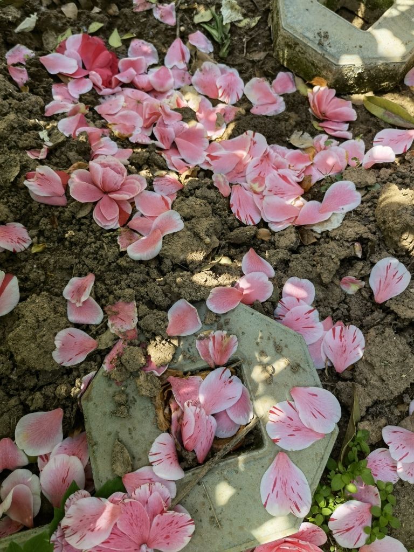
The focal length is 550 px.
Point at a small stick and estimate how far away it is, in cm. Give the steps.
Pixel: (214, 461)
Opposite edges: (171, 507), (257, 418)
Size in pixels = sqrt((257 - 171)^2 + (507 - 418)^2) = 124 px
Physical size: about 9.1 cm
Distance from the camera = focal length * physical size / size in pixels = 550 * 9.1 / 124 = 40.4 cm
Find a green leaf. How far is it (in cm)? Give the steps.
Pixel: (351, 426)
Opposite edges: (342, 461), (354, 387)
Size in pixels = sqrt((354 - 342)^2 + (461 - 387)^2) = 75 px
Physical size: about 5.9 cm
Distance from the camera = focal length * physical size / size in pixels = 550 * 5.9 / 75 = 43.3 cm
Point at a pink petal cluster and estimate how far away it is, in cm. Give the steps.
Pixel: (125, 522)
Opposite edges: (59, 525), (191, 519)
Size in pixels = sqrt((191 - 59)^2 + (525 - 519)^2) = 132 px
Physical size: about 9.0 cm
Distance from the camera = focal length * physical size / size in pixels = 550 * 9.0 / 132 = 37.5 cm
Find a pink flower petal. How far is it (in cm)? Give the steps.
Pixel: (284, 488)
Opposite edges: (276, 455), (296, 516)
Size in pixels = sqrt((296 - 276)^2 + (516 - 455)^2) = 64 px
Physical size: about 4.7 cm
Distance from the camera = focal length * physical size / size in pixels = 550 * 4.7 / 64 = 40.4 cm
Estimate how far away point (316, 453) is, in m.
0.408
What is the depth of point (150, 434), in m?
0.404
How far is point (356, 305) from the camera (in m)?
0.467
